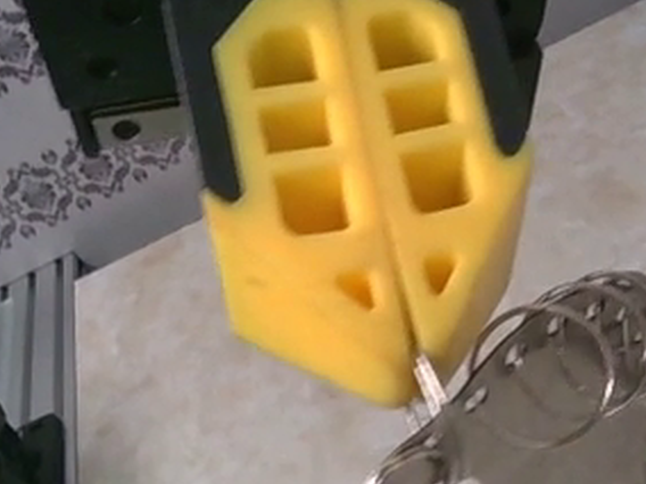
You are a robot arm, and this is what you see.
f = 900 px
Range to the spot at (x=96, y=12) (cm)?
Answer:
Approximately 16.3 centimeters
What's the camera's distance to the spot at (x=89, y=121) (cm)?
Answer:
Approximately 19.0 centimeters
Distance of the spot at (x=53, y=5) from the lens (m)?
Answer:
Approximately 0.160 meters
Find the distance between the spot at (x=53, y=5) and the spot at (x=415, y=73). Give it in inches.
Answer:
Approximately 2.7 inches
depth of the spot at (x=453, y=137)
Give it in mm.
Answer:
Approximately 136 millimeters
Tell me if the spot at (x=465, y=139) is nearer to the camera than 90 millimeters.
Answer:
No
